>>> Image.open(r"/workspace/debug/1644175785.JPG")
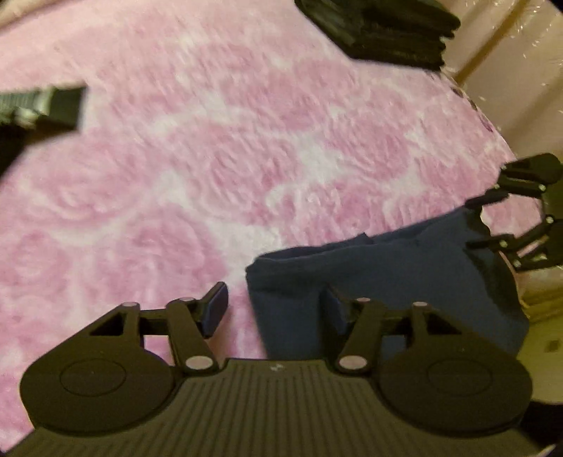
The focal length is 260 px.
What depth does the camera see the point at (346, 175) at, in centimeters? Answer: Its depth is about 27.8 cm.
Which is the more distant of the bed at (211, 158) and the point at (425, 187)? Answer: It would be the point at (425, 187).
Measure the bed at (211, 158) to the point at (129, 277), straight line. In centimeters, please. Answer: Approximately 13.2 cm.
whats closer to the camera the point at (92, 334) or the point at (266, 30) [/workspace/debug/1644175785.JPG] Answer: I'd say the point at (92, 334).
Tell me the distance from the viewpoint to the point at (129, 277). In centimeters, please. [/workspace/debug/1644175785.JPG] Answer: Somewhere near 17.7 cm.
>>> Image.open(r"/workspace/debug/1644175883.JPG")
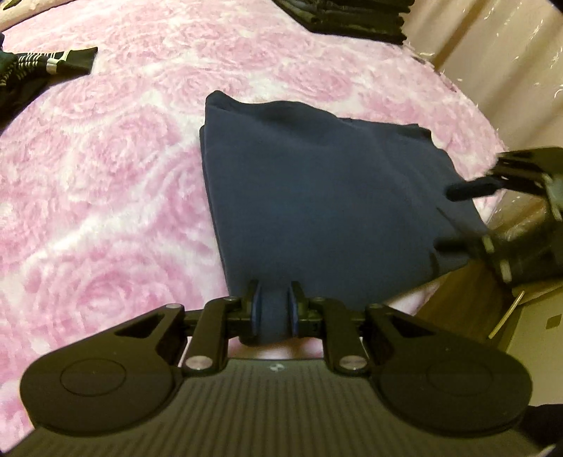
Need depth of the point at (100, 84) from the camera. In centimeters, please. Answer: Roughly 25.7 cm.
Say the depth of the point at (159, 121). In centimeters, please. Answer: 25.3 cm.
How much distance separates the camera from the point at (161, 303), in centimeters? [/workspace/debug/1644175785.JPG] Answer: The camera is 17.6 cm from the point at (161, 303).
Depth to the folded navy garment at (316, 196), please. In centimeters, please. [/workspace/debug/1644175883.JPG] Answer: It's about 21.4 cm away.
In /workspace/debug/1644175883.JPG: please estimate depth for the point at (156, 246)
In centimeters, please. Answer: About 19.0 cm from the camera.
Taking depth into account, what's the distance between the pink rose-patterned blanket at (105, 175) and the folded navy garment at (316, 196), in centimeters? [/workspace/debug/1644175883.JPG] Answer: Roughly 19.8 cm in a straight line.
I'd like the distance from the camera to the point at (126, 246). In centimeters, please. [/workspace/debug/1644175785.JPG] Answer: It's 18.5 cm away.
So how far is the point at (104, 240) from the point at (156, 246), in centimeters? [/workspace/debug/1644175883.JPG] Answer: Close to 4.7 cm.
